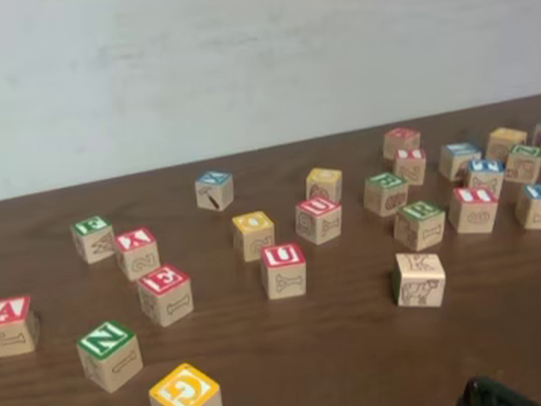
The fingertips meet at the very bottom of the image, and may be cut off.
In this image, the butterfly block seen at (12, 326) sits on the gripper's left.
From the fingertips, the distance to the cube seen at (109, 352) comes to 23 centimeters.
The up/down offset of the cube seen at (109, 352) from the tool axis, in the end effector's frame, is 13 centimeters down.
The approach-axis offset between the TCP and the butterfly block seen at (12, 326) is 21 centimeters.
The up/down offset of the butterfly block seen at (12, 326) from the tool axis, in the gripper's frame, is 14 centimeters down.
